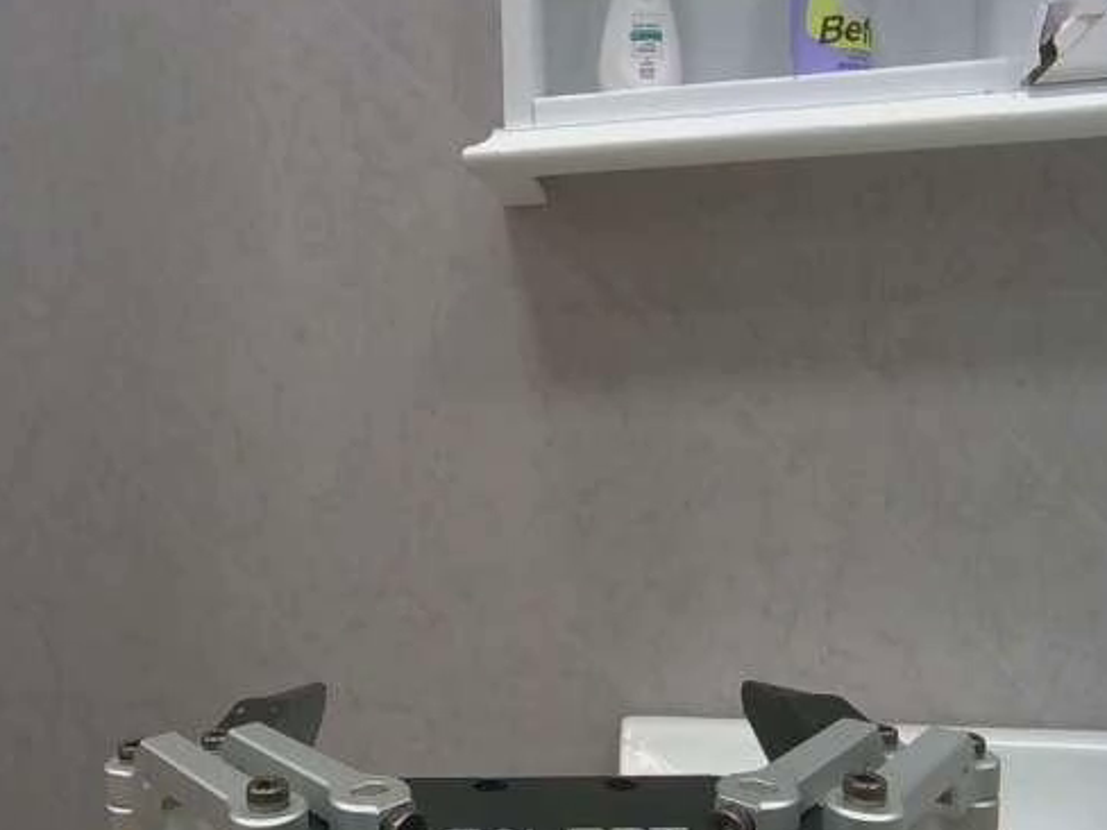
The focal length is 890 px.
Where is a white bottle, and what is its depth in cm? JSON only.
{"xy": [638, 39], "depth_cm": 51.8}
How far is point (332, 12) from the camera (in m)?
0.62
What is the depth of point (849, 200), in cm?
57.0
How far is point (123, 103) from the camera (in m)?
0.66
